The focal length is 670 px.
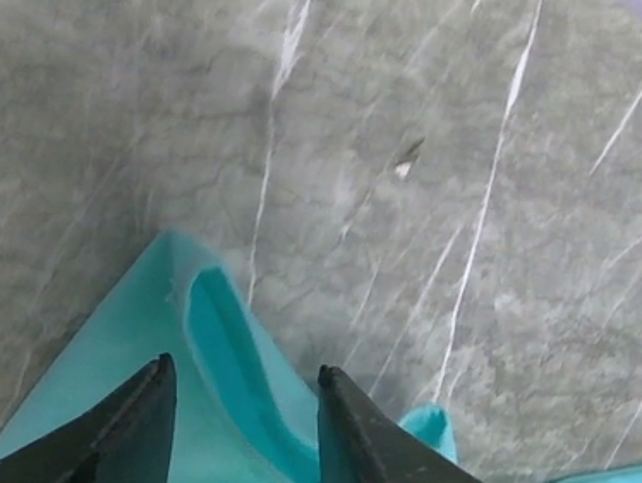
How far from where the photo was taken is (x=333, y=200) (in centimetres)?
22.2

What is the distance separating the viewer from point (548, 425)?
0.331 meters

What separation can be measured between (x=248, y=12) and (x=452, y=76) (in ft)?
0.269

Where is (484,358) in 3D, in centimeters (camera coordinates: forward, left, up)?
(28.8, -6.9, -5.0)

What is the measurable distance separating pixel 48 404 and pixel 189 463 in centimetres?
5.2

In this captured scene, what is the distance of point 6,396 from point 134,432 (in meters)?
0.091

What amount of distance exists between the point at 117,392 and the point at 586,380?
0.283 metres

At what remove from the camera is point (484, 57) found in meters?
0.246

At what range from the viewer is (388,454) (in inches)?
3.62

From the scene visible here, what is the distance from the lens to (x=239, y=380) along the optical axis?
0.205 m

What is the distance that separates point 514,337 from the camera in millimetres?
296

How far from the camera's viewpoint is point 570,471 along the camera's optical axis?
1.164 ft

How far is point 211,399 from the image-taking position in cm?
20.5

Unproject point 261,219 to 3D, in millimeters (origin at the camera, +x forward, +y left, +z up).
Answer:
(207, 18, 7)

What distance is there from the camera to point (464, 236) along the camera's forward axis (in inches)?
10.32

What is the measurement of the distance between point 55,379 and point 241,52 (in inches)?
4.09

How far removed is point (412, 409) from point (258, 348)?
93 millimetres

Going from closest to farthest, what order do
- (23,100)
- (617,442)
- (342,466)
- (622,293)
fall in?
(342,466)
(23,100)
(622,293)
(617,442)

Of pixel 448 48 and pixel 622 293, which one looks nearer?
pixel 448 48

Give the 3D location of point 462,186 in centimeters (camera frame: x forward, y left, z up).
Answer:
(25.5, -5.2, 2.0)

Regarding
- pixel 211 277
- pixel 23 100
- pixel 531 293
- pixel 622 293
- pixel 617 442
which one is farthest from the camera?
pixel 617 442

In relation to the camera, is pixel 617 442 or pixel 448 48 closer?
pixel 448 48

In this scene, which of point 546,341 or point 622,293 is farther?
point 622,293
